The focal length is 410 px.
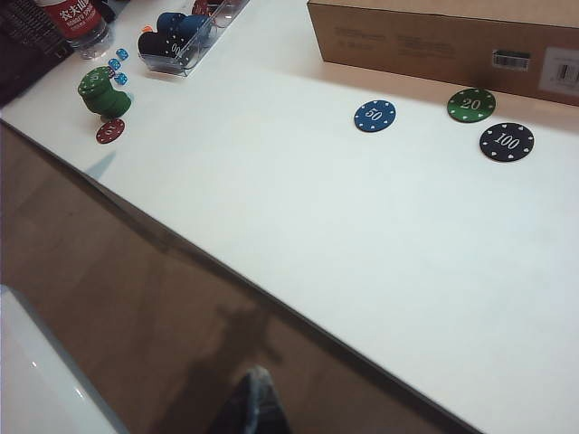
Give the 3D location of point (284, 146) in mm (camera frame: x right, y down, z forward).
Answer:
(-10, -69, 404)

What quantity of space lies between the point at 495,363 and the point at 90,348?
1.133 m

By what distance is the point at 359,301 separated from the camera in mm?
297

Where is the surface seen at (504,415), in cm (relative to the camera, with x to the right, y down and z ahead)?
(11.9, 11.3, 23.4)

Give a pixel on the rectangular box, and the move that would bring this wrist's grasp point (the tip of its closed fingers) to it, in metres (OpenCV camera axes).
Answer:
[453, 41], offset (0.141, -0.183, 0.248)

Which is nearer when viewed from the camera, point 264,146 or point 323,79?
point 264,146

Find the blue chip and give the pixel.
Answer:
(374,116)

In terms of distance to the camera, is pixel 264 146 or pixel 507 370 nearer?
pixel 507 370

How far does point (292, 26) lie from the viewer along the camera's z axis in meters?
0.509

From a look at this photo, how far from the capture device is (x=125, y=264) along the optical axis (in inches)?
48.86

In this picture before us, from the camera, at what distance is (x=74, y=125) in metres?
0.547

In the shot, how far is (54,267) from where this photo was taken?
1.337m

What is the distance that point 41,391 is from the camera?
300mm

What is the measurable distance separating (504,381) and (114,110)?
1.625ft

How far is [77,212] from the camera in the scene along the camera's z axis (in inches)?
56.99

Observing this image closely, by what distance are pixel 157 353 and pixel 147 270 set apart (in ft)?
0.841

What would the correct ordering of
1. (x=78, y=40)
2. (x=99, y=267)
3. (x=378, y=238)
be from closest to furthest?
(x=378, y=238) < (x=78, y=40) < (x=99, y=267)

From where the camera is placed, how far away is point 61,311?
1.227m

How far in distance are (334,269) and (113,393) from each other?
3.083ft

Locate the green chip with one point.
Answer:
(471, 105)
